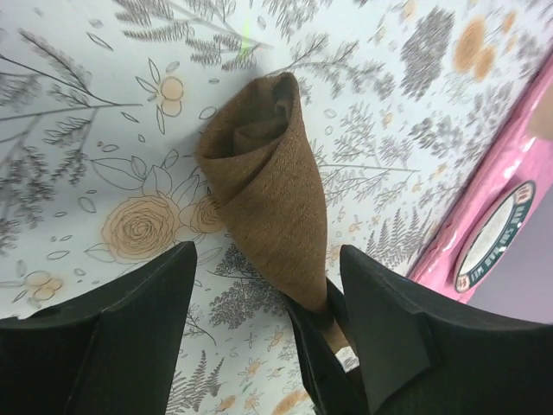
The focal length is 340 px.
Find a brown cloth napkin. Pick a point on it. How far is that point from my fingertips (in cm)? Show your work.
Where the fingertips would meet: at (266, 251), depth ≈ 14.9 cm
Brown cloth napkin: at (254, 156), depth ≈ 15.7 cm
Forward = object depth − fingertip depth = 15.7 − 14.9 = 0.8 cm
Right of the fingertips ≈ -0.6 cm
Down from the fingertips ≈ -4.3 cm
Total distance = √(forward² + right² + down²) = √(0.8² + (-0.6)² + (-4.3)²) = 4.4 cm
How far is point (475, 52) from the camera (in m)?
0.28
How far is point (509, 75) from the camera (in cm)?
34.3
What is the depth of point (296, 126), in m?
0.16
